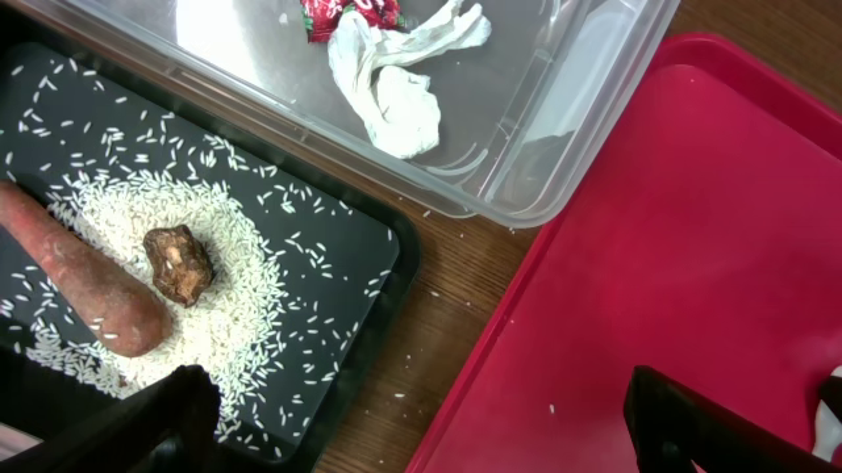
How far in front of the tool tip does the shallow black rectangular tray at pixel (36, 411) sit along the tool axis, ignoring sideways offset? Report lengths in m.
Roughly 0.102 m ahead of the tips.
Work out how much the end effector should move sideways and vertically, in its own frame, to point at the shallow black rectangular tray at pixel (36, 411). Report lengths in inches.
The gripper should go 8.6 in left and 4.9 in down.
